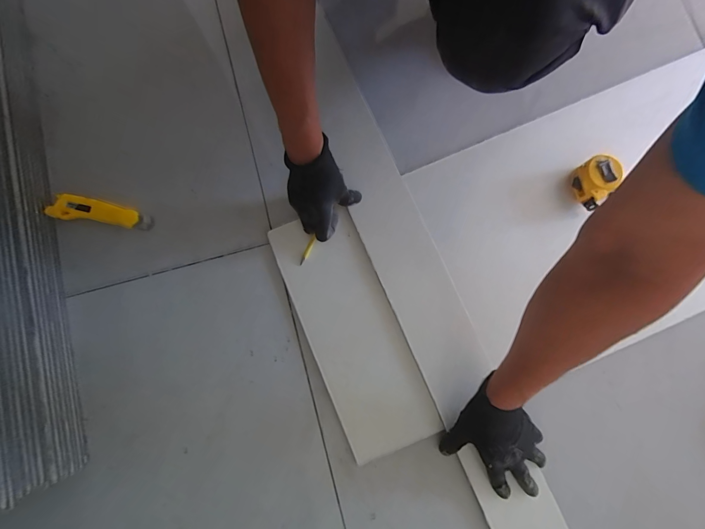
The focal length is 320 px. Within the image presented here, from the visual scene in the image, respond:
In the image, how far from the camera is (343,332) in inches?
19.31

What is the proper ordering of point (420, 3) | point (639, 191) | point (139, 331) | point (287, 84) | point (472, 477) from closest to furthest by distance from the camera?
point (639, 191)
point (287, 84)
point (472, 477)
point (139, 331)
point (420, 3)

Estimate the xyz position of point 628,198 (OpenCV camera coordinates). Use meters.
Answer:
(0.201, -0.048, 0.236)

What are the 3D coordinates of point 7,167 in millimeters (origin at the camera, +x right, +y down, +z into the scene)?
(-458, -128, 431)

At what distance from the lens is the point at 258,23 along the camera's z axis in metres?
0.298

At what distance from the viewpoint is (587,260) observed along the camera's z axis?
0.893 ft

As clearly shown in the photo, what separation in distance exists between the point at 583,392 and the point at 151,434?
62.0 cm

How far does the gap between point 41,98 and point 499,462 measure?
81.8 cm

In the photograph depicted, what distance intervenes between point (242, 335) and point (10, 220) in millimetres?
330

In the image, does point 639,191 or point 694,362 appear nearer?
point 639,191

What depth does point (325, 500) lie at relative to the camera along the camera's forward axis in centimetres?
44.8

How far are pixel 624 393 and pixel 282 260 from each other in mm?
533

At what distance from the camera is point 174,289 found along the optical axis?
498mm

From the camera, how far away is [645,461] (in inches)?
17.41

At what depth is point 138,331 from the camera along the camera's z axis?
48.8 centimetres

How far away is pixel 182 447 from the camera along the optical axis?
46.2 centimetres

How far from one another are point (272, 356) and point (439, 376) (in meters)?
0.271

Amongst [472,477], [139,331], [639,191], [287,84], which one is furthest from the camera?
[139,331]

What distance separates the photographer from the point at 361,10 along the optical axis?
0.626 m

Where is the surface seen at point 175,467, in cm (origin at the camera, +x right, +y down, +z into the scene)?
(-24.8, 28.4, 45.4)

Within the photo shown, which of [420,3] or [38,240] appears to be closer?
[38,240]

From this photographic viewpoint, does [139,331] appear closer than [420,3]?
Yes

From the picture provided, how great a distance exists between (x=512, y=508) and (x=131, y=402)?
0.549 meters
